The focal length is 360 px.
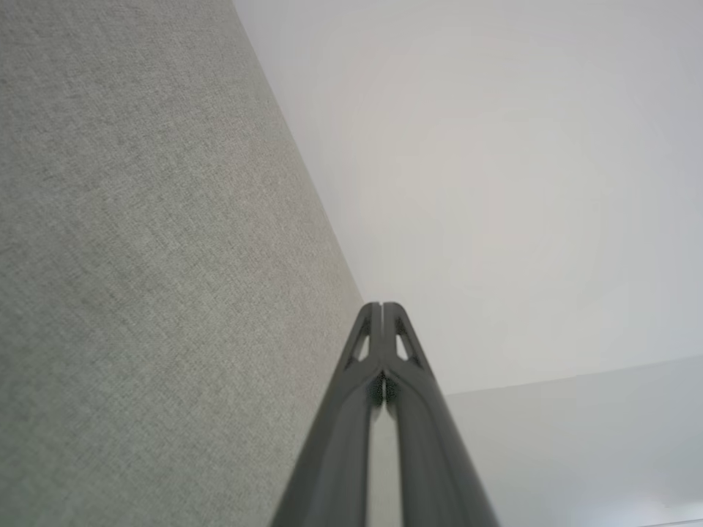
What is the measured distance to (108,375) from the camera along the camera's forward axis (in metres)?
0.154

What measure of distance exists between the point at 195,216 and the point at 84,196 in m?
0.062

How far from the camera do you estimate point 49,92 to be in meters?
0.152

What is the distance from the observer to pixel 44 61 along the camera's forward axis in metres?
0.153

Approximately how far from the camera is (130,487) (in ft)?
0.499

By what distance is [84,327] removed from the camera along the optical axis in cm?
14.9

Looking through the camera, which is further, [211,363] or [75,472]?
[211,363]

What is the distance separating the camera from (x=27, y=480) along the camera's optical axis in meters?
0.123

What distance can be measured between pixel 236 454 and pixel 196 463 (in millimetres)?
27

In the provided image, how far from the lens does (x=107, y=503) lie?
0.144 m

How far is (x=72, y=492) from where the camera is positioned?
13.4 centimetres

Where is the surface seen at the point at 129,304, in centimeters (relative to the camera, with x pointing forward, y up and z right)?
(16.8, -1.8, -9.9)

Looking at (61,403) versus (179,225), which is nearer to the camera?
(61,403)

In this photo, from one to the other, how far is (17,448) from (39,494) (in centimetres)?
1.8

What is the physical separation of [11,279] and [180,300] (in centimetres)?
7.2

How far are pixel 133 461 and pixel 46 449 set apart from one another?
0.035 meters

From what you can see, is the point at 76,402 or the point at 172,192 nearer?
the point at 76,402

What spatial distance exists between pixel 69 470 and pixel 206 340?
0.079 metres

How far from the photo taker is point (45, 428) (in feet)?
0.428

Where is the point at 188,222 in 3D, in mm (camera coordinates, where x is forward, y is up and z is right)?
(210, 23, -92)

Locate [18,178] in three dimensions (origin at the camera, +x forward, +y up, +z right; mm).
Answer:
(136, 31, -122)
